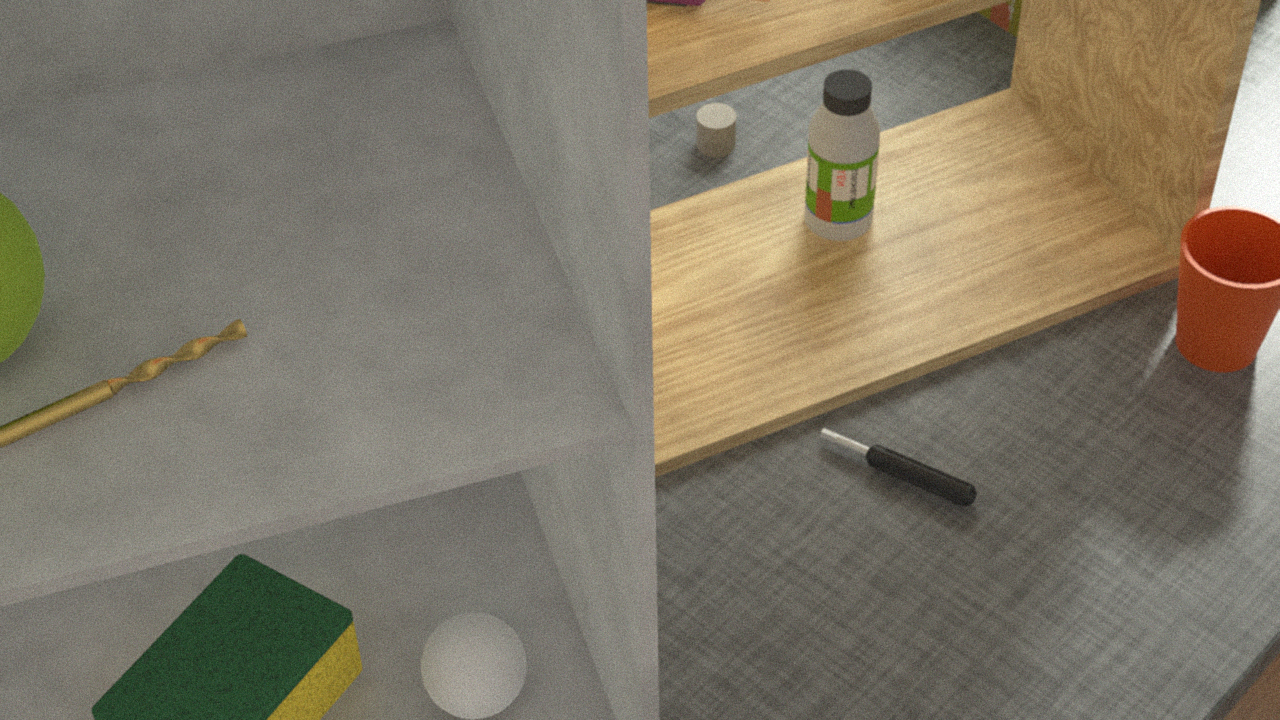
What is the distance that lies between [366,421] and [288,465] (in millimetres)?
30

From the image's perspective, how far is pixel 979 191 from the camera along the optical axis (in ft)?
4.54

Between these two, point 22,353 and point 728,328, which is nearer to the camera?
point 22,353

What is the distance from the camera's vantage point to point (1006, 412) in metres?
1.26

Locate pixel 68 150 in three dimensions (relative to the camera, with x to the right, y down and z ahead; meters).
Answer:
(-0.211, -0.077, 0.768)

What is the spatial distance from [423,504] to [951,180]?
58.4 cm

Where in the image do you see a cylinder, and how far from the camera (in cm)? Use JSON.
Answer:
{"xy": [716, 130], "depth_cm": 141.3}

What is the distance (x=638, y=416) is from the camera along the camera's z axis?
66.5 centimetres

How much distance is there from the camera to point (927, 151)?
141.3 cm

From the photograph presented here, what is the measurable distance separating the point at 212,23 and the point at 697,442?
52.1cm

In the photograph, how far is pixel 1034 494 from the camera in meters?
1.22

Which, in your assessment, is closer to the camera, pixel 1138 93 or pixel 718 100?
pixel 1138 93

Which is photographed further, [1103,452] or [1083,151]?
[1083,151]

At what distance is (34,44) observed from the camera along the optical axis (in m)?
0.77

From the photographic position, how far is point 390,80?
0.79 metres

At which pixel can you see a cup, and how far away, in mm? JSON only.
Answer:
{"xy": [1220, 307], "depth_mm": 1236}

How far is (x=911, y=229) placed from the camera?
4.462 feet

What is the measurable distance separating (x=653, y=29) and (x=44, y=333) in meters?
0.45

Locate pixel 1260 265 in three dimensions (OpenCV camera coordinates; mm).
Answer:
(381, -58, 1278)
